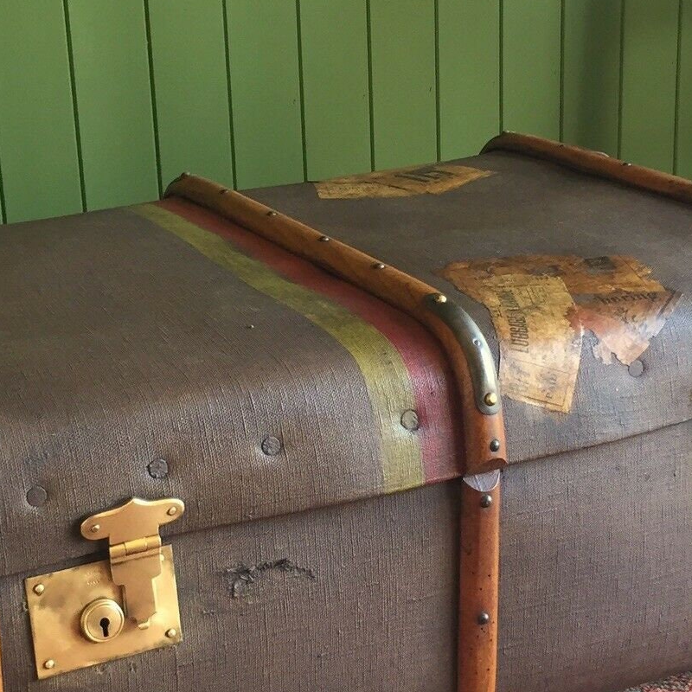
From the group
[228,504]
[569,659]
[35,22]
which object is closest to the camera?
[228,504]

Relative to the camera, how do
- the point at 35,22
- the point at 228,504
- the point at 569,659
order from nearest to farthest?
the point at 228,504
the point at 569,659
the point at 35,22

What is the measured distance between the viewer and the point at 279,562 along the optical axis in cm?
124

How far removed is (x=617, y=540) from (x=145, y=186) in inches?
43.8

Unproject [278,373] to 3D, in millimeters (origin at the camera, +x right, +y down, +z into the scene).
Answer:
(-58, 23, 1230)

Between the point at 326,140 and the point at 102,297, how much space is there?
102 centimetres

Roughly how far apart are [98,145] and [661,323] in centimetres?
109

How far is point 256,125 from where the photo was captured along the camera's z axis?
2308 mm

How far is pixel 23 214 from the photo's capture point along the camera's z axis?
7.13 ft

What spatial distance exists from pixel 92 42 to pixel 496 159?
2.07ft

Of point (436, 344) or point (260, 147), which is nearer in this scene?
point (436, 344)

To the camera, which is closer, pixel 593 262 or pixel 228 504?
pixel 228 504

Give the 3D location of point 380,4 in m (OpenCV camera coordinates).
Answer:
(0.05, -0.55, 2.35)

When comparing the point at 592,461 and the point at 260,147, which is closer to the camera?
the point at 592,461

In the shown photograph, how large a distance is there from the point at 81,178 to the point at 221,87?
26 centimetres

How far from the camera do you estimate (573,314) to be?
4.45ft

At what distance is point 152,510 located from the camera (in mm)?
1158

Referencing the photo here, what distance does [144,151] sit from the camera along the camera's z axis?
2235 mm

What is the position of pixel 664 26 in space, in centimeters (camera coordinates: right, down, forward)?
(57, -57, 261)

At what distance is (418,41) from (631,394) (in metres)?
1.18

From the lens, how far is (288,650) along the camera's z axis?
1268 mm

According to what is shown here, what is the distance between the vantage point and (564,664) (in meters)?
1.42

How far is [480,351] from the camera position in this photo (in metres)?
1.28
